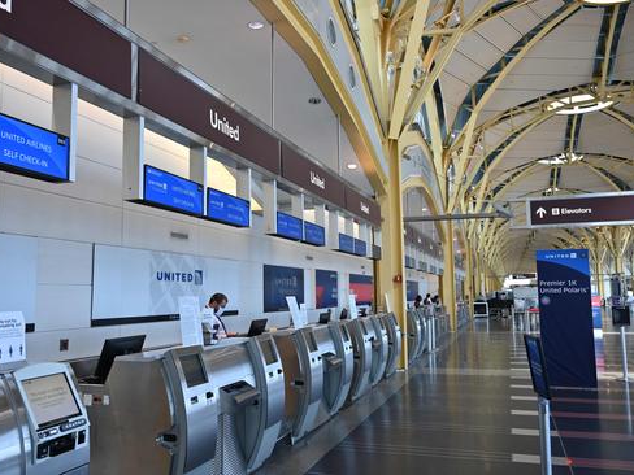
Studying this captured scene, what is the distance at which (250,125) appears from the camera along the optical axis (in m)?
5.32

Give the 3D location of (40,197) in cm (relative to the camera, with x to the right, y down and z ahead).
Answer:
(-273, -39, 556)

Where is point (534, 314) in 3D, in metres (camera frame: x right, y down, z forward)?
(9.80, 3.48, 25.84)

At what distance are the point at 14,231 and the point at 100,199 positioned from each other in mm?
1309

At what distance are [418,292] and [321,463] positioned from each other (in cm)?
2061

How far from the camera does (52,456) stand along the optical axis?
7.46 feet

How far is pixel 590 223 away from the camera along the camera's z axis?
31.3ft

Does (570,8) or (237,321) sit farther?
(570,8)

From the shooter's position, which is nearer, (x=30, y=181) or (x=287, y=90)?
(x=30, y=181)

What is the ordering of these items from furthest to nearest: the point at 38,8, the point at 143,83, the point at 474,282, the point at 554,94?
the point at 474,282 → the point at 554,94 → the point at 143,83 → the point at 38,8

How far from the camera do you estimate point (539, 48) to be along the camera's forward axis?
843 inches

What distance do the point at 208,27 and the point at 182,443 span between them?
4893 mm

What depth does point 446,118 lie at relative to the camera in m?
23.7

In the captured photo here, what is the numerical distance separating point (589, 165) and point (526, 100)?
14688 mm

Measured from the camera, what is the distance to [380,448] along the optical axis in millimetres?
5218

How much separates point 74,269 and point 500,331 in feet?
57.1

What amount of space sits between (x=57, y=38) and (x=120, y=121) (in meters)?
4.01

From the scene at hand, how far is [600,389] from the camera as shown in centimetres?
836

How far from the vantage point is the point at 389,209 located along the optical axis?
37.1ft

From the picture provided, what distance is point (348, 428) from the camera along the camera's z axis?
594cm

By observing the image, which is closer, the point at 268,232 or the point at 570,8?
the point at 268,232

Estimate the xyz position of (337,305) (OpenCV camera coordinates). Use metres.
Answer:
(0.49, 1.68, 13.99)

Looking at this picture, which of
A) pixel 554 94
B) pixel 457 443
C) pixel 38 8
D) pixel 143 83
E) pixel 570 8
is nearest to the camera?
pixel 38 8
